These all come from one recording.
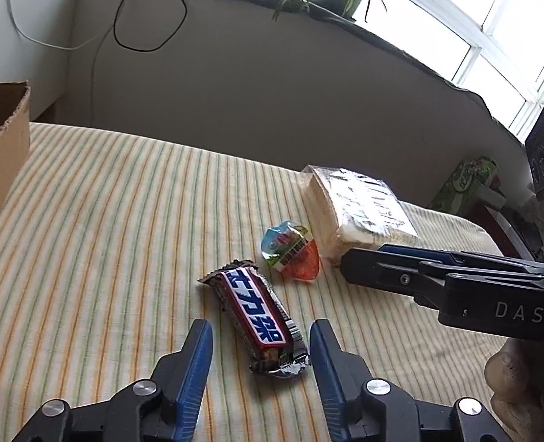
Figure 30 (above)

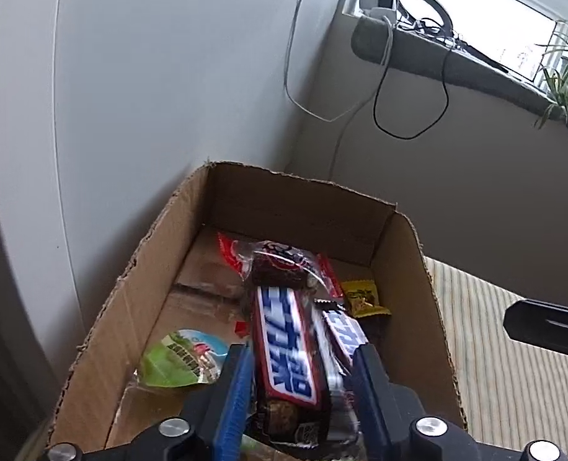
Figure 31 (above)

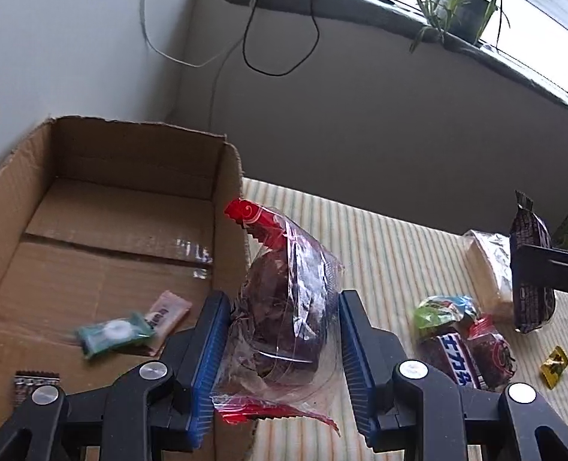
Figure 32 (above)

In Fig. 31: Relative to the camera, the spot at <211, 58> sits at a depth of 25 cm.
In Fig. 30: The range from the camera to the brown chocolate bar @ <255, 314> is 17 cm.
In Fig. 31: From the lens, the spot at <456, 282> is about 34 cm away.
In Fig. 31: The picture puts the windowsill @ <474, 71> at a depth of 59 cm.
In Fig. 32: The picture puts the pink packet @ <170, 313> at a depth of 23 cm.
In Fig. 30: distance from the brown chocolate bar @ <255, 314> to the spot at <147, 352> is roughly 6 cm
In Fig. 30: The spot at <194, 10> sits 51 cm from the camera.
